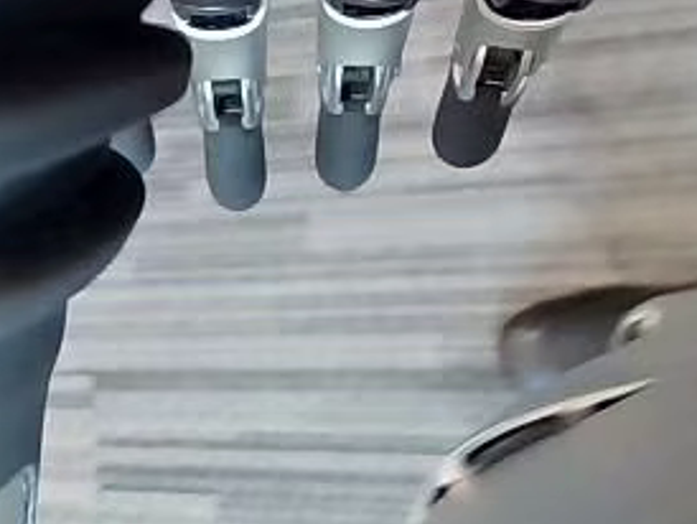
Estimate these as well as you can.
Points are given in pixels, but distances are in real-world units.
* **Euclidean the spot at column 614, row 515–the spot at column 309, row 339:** 42 centimeters
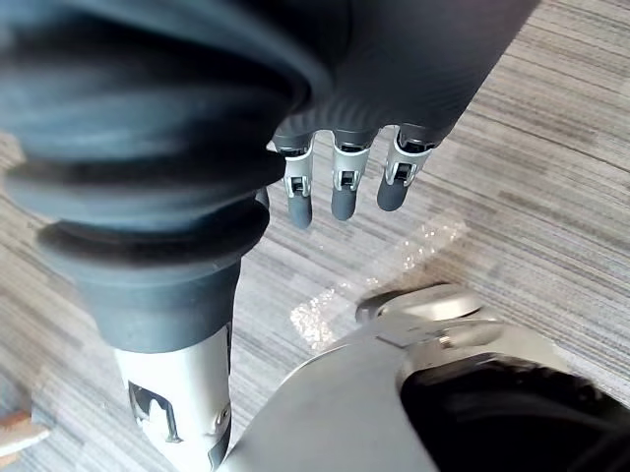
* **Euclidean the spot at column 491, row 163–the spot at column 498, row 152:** 2 centimeters
